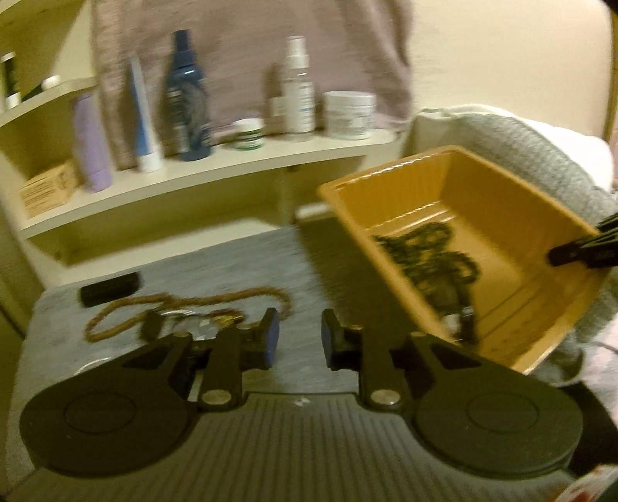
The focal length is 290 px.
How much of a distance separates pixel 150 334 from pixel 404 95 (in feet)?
1.452

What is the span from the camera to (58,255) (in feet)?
0.934

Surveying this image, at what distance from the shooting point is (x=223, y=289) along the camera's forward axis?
0.874ft

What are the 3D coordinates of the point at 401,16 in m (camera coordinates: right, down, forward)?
(0.141, -0.326, 0.296)

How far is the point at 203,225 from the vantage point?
37.0cm

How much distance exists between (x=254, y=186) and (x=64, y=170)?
25.8cm

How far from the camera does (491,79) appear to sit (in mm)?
473

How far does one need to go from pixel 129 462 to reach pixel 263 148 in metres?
0.319

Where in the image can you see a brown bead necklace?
(181, 302)

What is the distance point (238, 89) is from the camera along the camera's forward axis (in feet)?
0.993

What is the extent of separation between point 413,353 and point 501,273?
235 millimetres

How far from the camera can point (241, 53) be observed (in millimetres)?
277

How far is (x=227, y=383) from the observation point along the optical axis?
0.211 ft

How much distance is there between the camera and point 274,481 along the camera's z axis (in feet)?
0.118

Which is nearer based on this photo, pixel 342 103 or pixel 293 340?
pixel 293 340

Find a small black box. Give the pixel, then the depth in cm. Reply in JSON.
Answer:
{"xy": [110, 288], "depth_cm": 24.8}

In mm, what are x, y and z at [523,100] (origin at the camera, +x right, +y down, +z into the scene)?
(610, -399, 542)

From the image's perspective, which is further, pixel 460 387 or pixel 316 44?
pixel 316 44

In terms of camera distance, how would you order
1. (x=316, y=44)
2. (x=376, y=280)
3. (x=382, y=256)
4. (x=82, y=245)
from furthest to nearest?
1. (x=82, y=245)
2. (x=316, y=44)
3. (x=376, y=280)
4. (x=382, y=256)

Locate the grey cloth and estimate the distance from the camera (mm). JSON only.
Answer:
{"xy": [216, 263], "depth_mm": 297}
